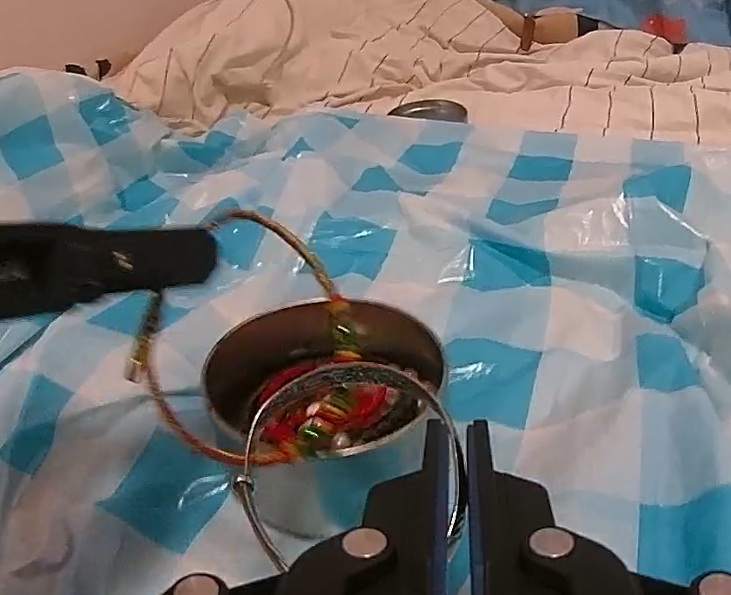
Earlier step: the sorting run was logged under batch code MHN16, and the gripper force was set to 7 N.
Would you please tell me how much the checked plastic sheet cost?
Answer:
I'm sorry, but I can't tell from the photo what the checked plastic sheet cost.
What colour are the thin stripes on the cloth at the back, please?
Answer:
Dark, nearly black
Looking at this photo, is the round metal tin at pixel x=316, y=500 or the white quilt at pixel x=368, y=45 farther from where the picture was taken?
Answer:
Comparing how far the round metal tin at pixel x=316, y=500 and the white quilt at pixel x=368, y=45 are from the camera, the farther is the white quilt.
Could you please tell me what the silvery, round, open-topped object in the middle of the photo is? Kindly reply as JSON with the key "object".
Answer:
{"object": "metal tin"}
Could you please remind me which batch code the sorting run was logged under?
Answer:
The sorting run was logged under batch code MHN16.
